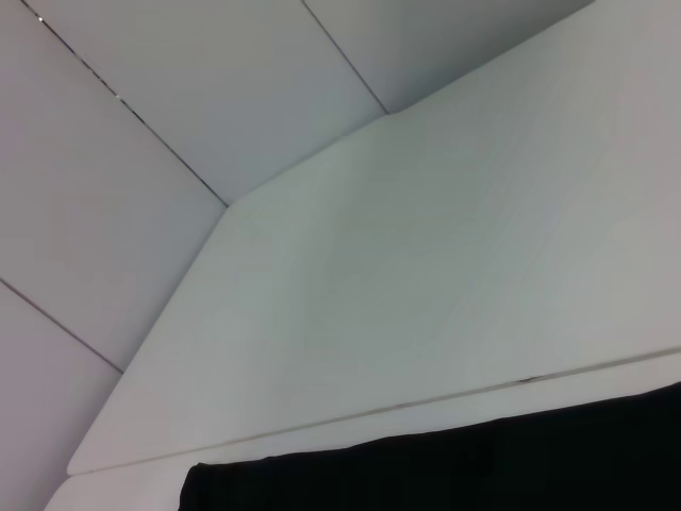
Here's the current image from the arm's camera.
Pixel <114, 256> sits 105.4 centimetres from the camera.
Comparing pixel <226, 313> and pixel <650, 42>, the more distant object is pixel <226, 313>.
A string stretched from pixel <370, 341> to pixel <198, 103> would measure 64.9 centimetres.
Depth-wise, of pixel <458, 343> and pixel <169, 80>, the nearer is pixel <458, 343>.
